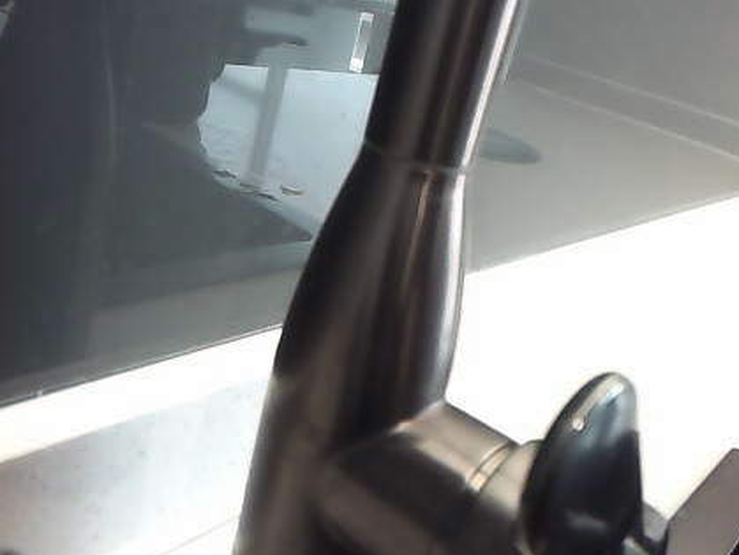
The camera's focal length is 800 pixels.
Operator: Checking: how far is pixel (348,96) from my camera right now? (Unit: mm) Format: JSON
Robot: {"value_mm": 258}
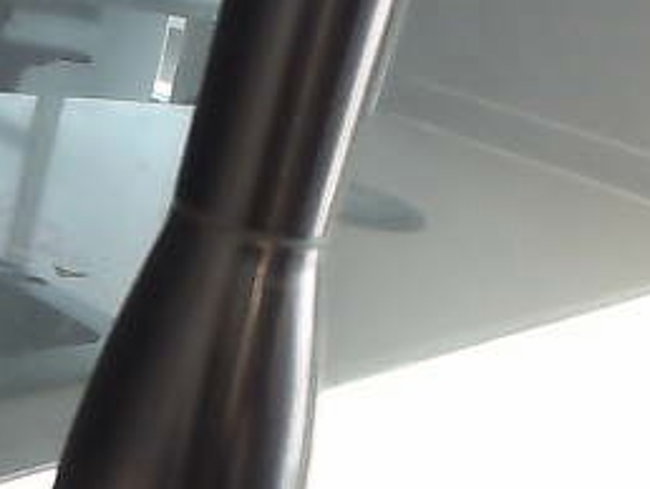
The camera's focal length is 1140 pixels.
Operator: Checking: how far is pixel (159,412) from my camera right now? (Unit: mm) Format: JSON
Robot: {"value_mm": 163}
